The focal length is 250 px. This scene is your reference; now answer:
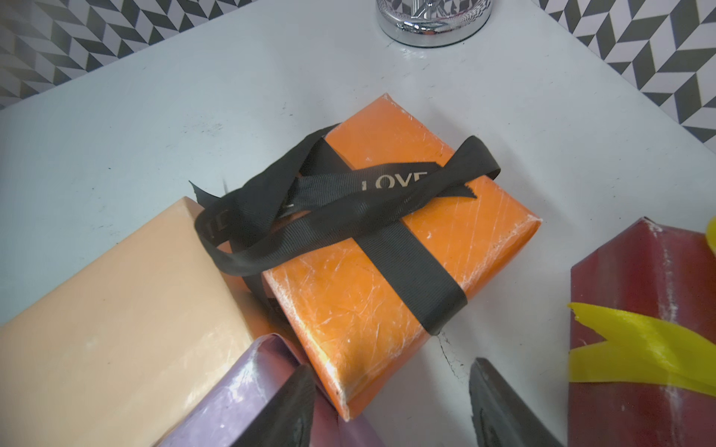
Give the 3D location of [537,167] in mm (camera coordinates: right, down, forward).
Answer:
(164, -56, 244)

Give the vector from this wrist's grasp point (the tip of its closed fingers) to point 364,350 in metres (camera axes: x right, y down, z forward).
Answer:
(-0.002, 0.001, 0.019)

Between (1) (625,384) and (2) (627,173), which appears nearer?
(1) (625,384)

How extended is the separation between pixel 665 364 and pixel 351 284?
13.6cm

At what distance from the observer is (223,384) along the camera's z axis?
4.75 inches

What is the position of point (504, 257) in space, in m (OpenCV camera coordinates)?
(0.070, 0.014, 0.130)

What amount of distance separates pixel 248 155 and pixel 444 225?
235 millimetres

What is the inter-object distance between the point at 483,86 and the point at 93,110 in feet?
1.641

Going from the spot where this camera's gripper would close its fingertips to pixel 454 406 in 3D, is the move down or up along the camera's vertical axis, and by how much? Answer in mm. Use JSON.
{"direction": "down", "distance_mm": 64}

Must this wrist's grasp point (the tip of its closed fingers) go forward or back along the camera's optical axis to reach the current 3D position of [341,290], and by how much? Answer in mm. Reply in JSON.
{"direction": "forward", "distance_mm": 30}

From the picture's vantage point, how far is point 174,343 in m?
0.145

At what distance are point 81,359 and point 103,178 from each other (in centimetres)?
23.0

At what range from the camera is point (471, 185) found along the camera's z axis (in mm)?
145

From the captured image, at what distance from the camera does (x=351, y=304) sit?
0.401 ft

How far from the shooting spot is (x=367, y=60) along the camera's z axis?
0.317m

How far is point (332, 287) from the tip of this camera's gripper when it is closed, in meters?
0.042

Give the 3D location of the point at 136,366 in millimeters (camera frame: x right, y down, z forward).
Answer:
(-132, 73, 143)

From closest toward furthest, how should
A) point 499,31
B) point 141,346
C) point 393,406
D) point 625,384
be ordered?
point 625,384
point 141,346
point 393,406
point 499,31

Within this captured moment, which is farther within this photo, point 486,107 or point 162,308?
point 486,107

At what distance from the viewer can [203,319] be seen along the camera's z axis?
14.8 centimetres

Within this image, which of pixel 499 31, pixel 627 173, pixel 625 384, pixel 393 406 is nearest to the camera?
pixel 625 384

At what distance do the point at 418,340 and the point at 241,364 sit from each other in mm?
86

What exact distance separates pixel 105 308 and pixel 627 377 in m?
0.294

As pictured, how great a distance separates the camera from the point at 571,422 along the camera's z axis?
0.520 ft

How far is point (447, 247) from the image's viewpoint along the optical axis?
132mm

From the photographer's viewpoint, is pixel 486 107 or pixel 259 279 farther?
pixel 486 107

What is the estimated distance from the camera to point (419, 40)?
1.018 ft
